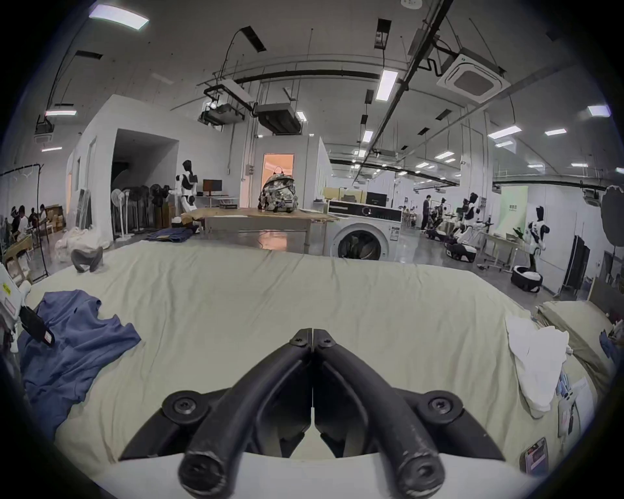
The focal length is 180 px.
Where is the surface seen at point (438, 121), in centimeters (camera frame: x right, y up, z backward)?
(552.4, 556.5, -550.3)

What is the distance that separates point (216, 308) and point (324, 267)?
45.9 centimetres

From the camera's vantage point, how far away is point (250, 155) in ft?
19.00

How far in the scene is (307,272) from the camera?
70.3 centimetres

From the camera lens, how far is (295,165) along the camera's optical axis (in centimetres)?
599.2

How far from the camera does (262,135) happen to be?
5891 millimetres

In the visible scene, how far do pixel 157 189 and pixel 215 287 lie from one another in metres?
4.86

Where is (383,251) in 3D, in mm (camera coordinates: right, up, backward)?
(569, -13, -1408)

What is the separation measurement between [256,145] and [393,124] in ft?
19.92

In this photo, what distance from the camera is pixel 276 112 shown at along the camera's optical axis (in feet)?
13.95

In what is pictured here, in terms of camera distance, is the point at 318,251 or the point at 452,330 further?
the point at 318,251

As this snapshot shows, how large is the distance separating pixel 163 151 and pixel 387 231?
590.4 centimetres

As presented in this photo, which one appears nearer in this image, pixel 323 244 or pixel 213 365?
pixel 213 365

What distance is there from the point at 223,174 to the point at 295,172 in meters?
2.52

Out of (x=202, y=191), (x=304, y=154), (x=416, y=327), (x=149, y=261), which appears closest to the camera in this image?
(x=416, y=327)

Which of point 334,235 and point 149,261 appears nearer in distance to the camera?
point 149,261

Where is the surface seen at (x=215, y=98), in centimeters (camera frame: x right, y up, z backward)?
(-278.1, 434.6, -365.9)

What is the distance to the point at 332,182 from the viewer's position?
792.5 centimetres

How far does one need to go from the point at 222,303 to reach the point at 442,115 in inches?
353.05

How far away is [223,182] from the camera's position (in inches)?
221.39

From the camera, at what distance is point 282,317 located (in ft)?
1.38

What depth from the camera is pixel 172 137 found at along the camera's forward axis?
3276 millimetres

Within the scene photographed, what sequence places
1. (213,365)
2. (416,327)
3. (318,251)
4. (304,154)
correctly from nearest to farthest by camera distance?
(213,365)
(416,327)
(318,251)
(304,154)
